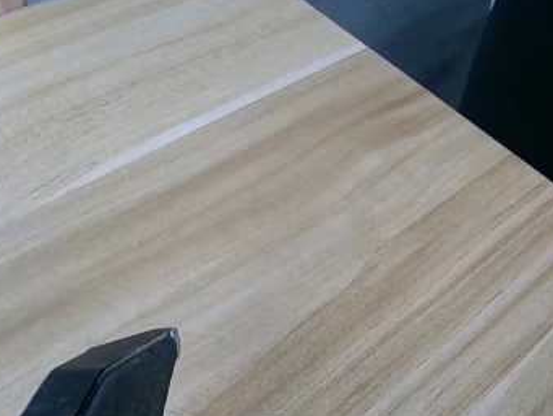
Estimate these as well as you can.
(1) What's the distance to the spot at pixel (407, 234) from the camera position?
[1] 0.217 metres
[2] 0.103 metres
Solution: 1
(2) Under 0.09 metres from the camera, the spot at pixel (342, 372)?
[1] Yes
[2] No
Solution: 2
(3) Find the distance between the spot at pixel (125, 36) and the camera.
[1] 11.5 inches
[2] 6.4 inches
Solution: 1
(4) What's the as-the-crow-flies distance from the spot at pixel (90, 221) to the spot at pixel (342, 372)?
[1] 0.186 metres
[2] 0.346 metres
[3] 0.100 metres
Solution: 3
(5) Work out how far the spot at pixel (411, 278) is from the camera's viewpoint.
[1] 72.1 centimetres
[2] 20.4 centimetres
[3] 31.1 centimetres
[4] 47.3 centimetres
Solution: 2
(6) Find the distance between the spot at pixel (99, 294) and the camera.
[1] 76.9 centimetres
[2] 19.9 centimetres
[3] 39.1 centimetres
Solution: 2
